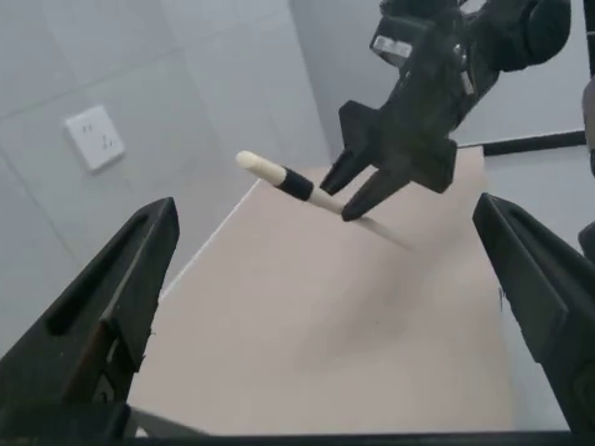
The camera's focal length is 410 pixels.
Operator: What's the camera depth reading for the spot at pixel column 471, row 357, in millimeters? A rough figure will do. Format: JSON
Robot: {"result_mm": 489}
Operator: camera to the spot at pixel column 464, row 294 distance pls
[millimeters] A rough figure will do. Format: JSON
Robot: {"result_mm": 584}
Operator: Need depth of the spot at pixel column 234, row 19 from the camera. [millimeters] A rough figure will do. Format: JSON
Robot: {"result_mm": 1131}
Operator: Judging from the image, how far is the spot at pixel column 189, row 237 from the spot at pixel column 471, row 357, in millimeters? A rough figure will do. Format: JSON
Robot: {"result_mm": 606}
Operator: Camera-to-spot at pixel column 189, row 237 range, in millimeters? A rough figure will do. Format: JSON
Robot: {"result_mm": 874}
Operator: Report the depth value at the spot at pixel column 29, row 175. [millimeters] A rough figure will do. Format: JSON
Robot: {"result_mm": 573}
Operator: Quick one: depth of the spot at pixel column 370, row 193, in millimeters? A rough figure will do. Format: JSON
Robot: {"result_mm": 338}
Operator: Is the spot at pixel column 552, row 356 out past 60 millimeters from the camera? Format: JSON
Robot: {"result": true}
